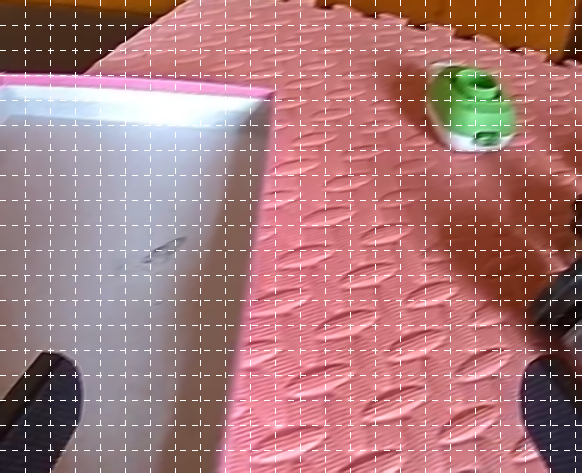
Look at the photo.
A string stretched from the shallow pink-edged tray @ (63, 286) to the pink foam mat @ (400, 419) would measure 159 mm.
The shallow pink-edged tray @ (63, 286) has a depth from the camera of 238 mm.
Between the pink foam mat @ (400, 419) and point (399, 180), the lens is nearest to the pink foam mat @ (400, 419).
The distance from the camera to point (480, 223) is 293 mm.
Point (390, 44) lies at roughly 446 mm from the camera.
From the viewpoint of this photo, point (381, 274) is 263 mm away.
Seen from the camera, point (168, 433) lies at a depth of 194 mm.
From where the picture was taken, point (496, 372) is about 225 mm away.
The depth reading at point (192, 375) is 212 mm.
